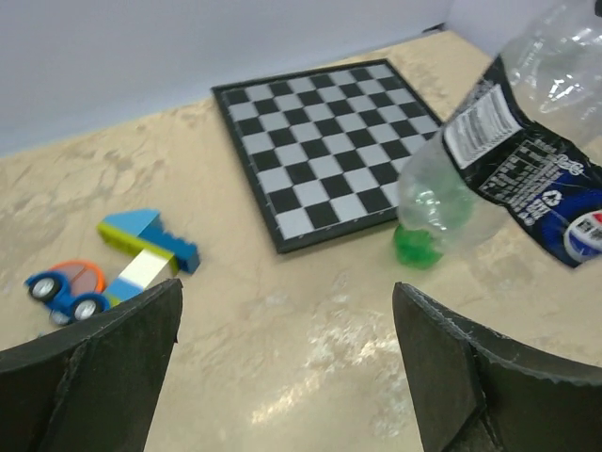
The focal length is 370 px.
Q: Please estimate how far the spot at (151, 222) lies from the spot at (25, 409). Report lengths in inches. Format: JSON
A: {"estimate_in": 14.4}
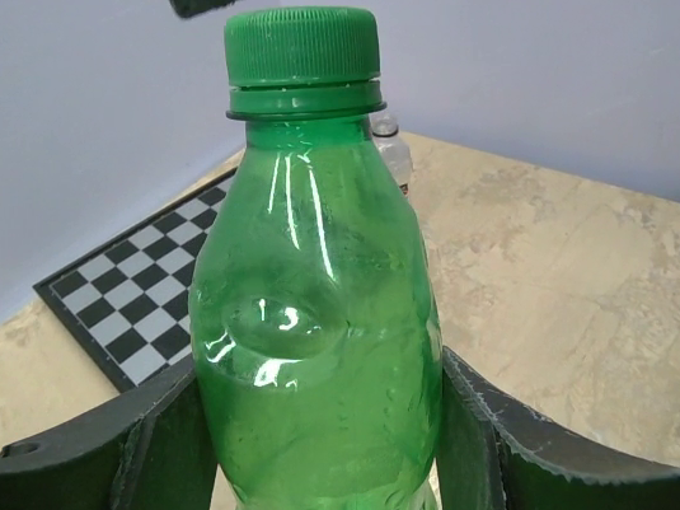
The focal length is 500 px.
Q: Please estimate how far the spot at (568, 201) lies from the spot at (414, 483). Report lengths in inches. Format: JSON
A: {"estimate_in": 24.4}
